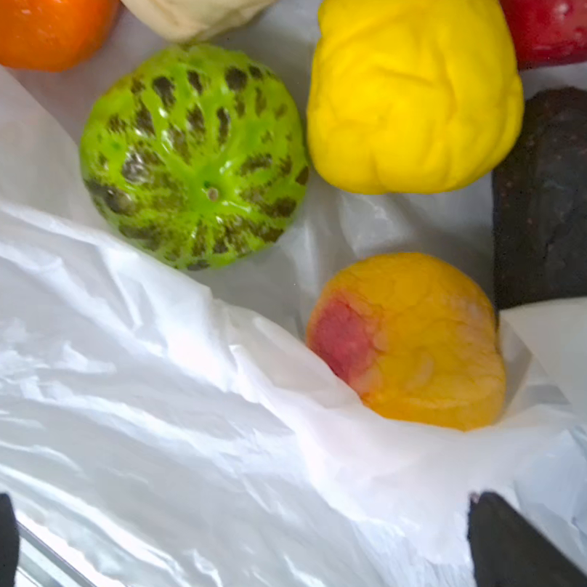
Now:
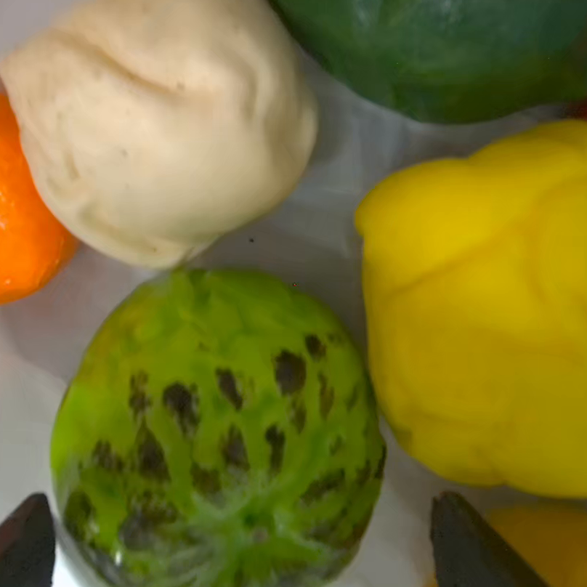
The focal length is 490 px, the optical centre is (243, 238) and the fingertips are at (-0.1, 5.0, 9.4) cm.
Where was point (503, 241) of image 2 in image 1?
[406, 14]
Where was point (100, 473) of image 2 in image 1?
[111, 135]
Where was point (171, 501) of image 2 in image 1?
[155, 150]
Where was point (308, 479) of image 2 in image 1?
[245, 154]
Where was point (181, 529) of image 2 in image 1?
[162, 172]
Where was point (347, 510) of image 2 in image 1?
[271, 184]
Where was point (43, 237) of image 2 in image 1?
[87, 11]
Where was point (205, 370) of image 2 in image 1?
[180, 71]
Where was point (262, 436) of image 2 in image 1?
[214, 113]
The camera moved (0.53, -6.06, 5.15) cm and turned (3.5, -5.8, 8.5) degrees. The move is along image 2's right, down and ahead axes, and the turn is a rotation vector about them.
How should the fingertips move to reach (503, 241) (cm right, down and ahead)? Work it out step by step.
Match in image 1: (406, 14)
Lens distortion: small, but non-square pixels can throw off triangulation
Estimated depth ~ 8.4 cm
Right of the camera = (x - centre x) * depth / focal length = (503 - 243) * 8.4 / 490 = 4.5 cm
Down from the camera = (y - centre y) * depth / focal length = (241 - 238) * 8.4 / 490 = 0.1 cm
From the fingertips = (right, down, depth) - fingertips = (4.5, 0.1, 8.4) - (-0.1, 5.0, 9.4) = (4.6, -4.9, -1.0) cm
If I closed now, would that point be between the fingertips? no
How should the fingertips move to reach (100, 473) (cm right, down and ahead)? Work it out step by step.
Match in image 1: (111, 135)
Lens distortion: small, but non-square pixels can throw off triangulation
Estimated depth ~ 9.5 cm
Right of the camera ~ -2.8 cm
Down from the camera ~ 4.3 cm
From the fingertips = (right, down, depth) - fingertips = (-2.8, 4.3, 9.5) - (-0.1, 5.0, 9.4) = (-2.7, -0.7, 0.1) cm
If I closed now, would that point be between the fingertips? maybe
